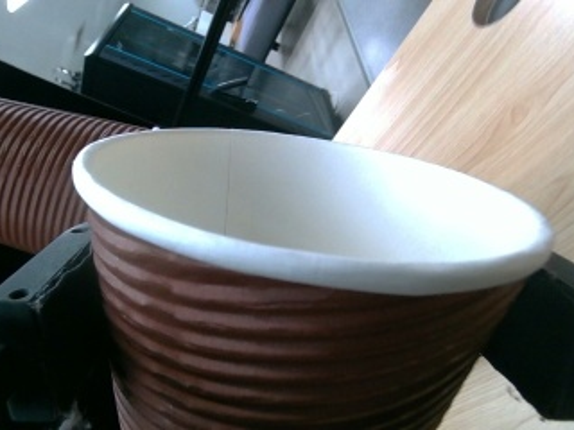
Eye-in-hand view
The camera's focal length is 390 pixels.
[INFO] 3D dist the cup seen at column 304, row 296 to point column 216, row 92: 1550 mm
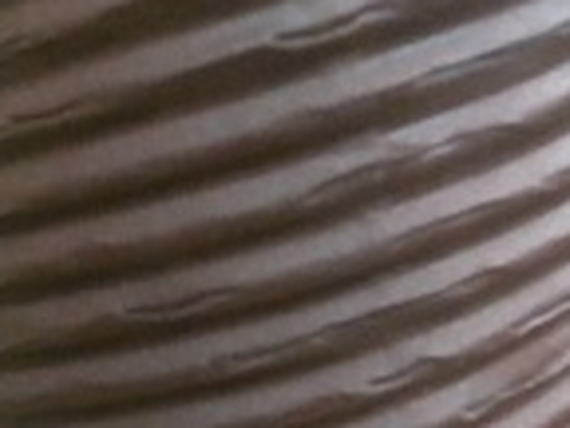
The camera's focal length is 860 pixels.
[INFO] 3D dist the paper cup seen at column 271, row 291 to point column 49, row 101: 16 mm
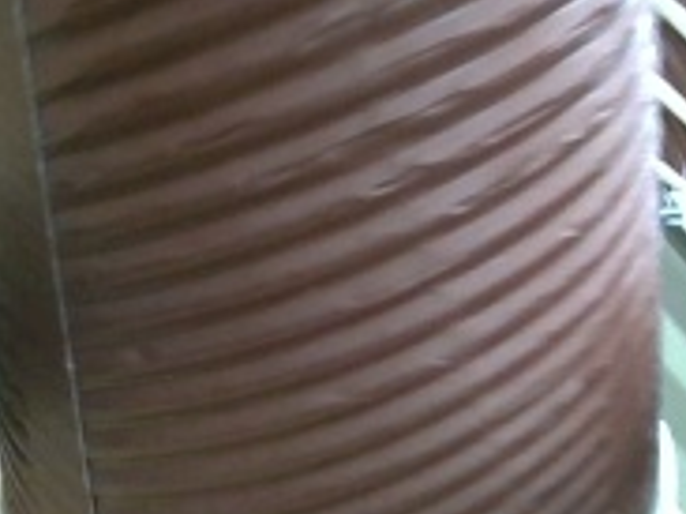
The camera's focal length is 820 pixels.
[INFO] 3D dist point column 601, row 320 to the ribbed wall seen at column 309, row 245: 29 mm
